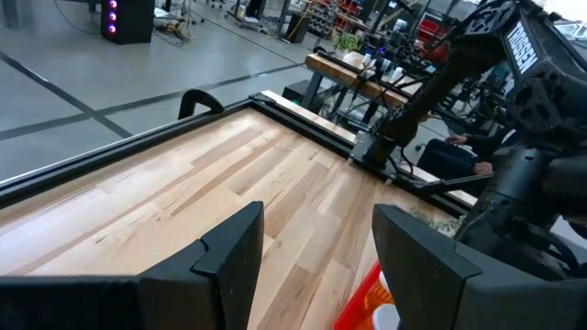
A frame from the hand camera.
> Could you estimate how far point 30,250 is from the camera?
approximately 12.3 in
> Could you estimate how far point 62,234 is from the camera?
approximately 13.4 in
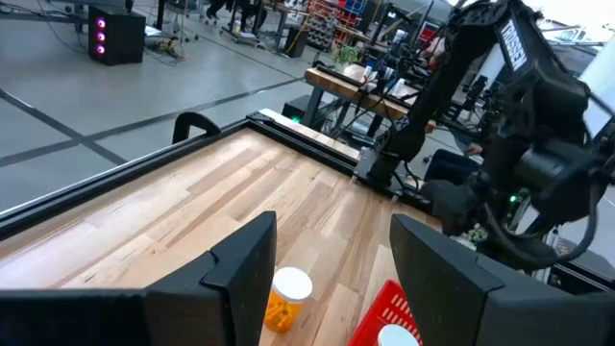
> Could you estimate how far point 67,120 is from the camera?
approximately 84.0 in
> Could you estimate how far point 301,302 is from the camera?
approximately 13.3 in
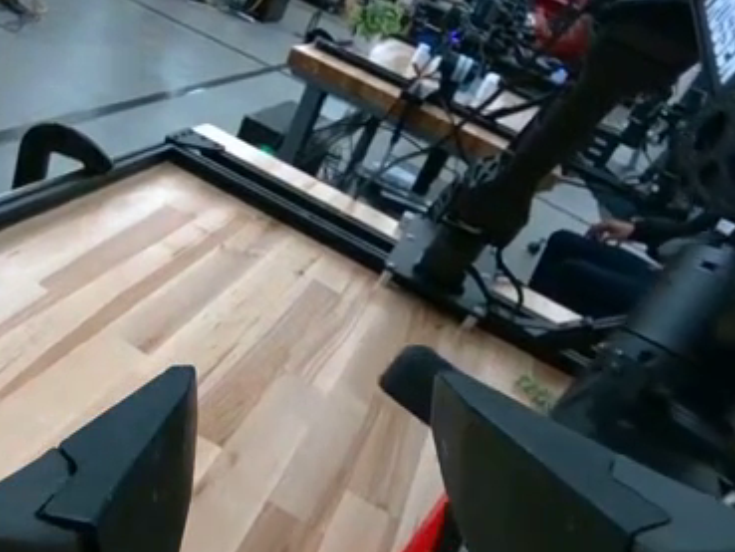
> Could you estimate how far point 522,503 is from the camera?
approximately 3.2 in
> Could you estimate how far point 293,365 is from the camera?
approximately 21.9 in
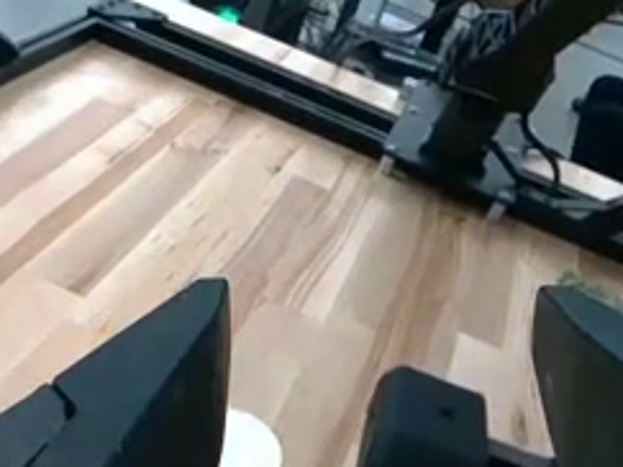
> Could you estimate how far point 214,75 is from the camera?
approximately 30.9 in
> Could you estimate how far point 108,175 is from the camera?
approximately 24.1 in
